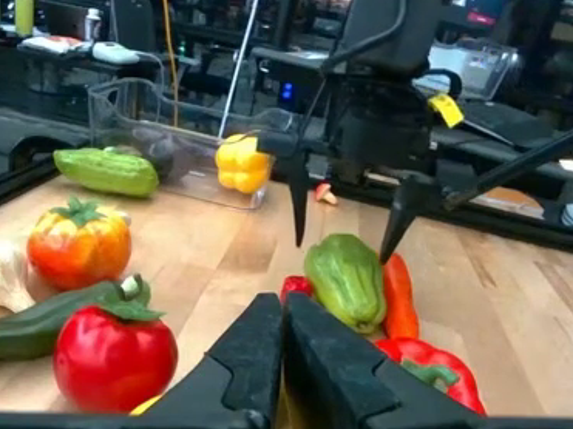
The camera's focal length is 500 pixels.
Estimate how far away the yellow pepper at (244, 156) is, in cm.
60.9
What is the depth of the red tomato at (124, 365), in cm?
29.0
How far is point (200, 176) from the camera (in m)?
0.637
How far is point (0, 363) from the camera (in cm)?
32.5
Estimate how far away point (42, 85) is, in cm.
356.3
